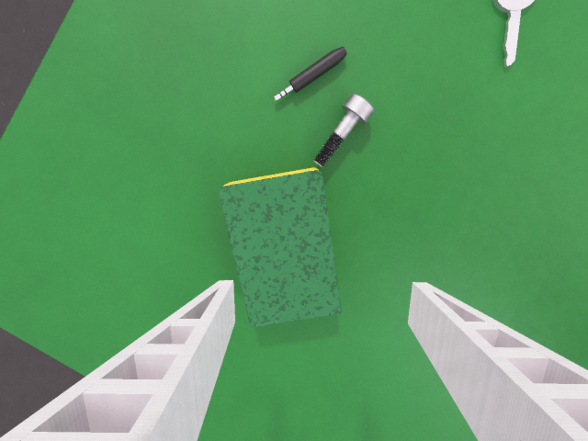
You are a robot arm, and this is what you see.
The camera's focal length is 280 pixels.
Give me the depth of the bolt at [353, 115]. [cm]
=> Depth: 17.9 centimetres.
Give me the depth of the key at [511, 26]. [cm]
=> Depth: 17.7 centimetres.
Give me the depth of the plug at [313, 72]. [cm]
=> Depth: 17.7 centimetres.
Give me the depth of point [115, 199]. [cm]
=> Depth: 20.6 centimetres.
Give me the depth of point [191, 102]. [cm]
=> Depth: 18.9 centimetres.
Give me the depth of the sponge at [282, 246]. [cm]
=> Depth: 18.5 centimetres.
